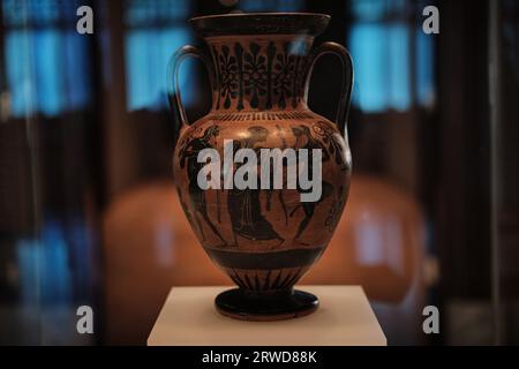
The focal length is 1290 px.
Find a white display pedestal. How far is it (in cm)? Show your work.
Position in the image: (307, 330)
Edge pixels: (155, 323), (376, 321)
Span in pixels = sqrt((376 - 155)^2 + (323 - 321)^2) = 221 px
Physical span ≈ 29.1 cm
Depth = focal length * physical span / span in pixels = 1290 * 29.1 / 221 = 169.9 cm
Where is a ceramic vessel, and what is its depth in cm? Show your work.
Position in the image: (258, 123)
Edge pixels: (258, 15), (265, 319)
Span in pixels = sqrt((265 - 258)^2 + (319 - 15)^2) = 304 px
Physical span ≈ 39.5 cm
Depth = focal length * physical span / span in pixels = 1290 * 39.5 / 304 = 167.6 cm
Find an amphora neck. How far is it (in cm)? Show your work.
Position in the image: (260, 72)
Edge pixels: (213, 75), (307, 68)
Span in pixels = sqrt((307 - 213)^2 + (75 - 68)^2) = 94 px
Physical span ≈ 12.2 cm
Depth = focal length * physical span / span in pixels = 1290 * 12.2 / 94 = 167.4 cm
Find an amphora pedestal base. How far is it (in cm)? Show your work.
Position in the image: (265, 305)
Edge pixels: (216, 305), (318, 305)
Span in pixels = 318 - 216 = 102 px
Physical span ≈ 13.7 cm
Depth = focal length * physical span / span in pixels = 1290 * 13.7 / 102 = 173.3 cm
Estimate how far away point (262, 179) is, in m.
1.617
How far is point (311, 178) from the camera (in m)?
1.639
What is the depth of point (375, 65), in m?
1.889
